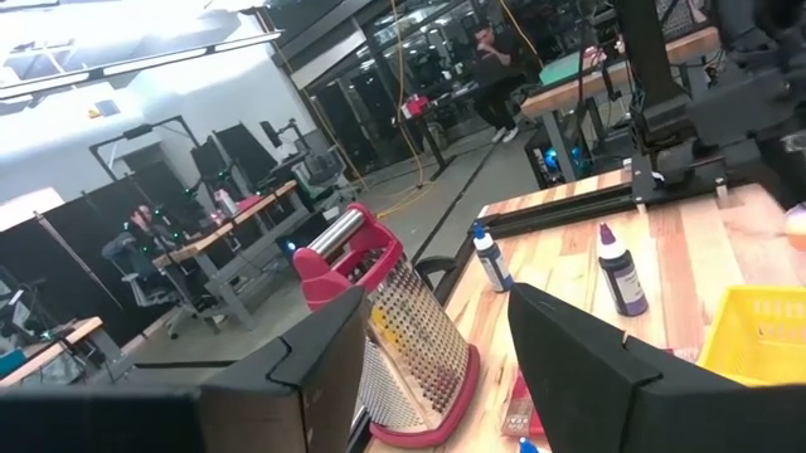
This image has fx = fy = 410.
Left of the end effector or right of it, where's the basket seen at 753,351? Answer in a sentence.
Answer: Relative to the gripper, the basket seen at 753,351 is on the right.
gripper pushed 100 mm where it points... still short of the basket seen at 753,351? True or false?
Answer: True
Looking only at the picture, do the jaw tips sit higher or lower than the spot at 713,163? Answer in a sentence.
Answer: In the picture, the jaw tips appear lower than the spot at 713,163.
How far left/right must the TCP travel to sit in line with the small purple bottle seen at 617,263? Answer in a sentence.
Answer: The lateral offset of the small purple bottle seen at 617,263 from the gripper fingertips is 227 mm to the right.
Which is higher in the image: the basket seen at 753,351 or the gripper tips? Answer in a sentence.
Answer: The gripper tips are higher in the image.
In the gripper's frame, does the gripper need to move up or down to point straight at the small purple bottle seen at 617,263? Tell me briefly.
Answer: Go down.
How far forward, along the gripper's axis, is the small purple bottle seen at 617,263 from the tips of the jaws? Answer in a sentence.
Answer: Measured along the approach axis, the fingertips are short of the small purple bottle seen at 617,263 by 321 mm.
